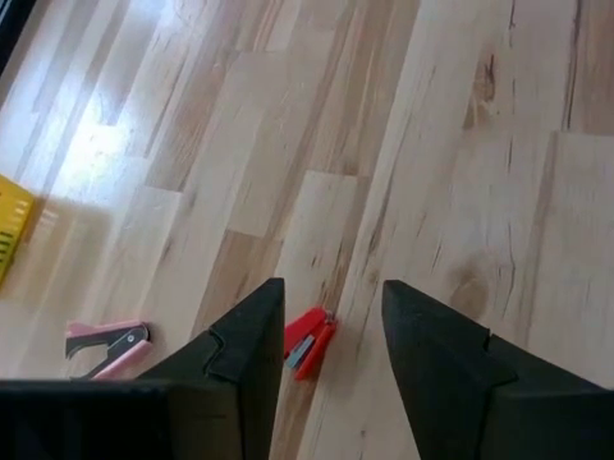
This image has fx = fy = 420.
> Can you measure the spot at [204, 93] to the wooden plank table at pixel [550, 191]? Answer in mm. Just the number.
246
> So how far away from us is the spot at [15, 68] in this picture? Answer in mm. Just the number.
415
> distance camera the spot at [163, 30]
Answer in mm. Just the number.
357
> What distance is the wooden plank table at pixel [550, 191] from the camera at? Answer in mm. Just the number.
220
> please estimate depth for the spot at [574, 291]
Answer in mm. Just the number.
203
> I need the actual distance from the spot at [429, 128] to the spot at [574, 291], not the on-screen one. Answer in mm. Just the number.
118
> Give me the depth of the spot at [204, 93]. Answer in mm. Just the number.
319
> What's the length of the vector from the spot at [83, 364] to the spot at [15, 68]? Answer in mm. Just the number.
325
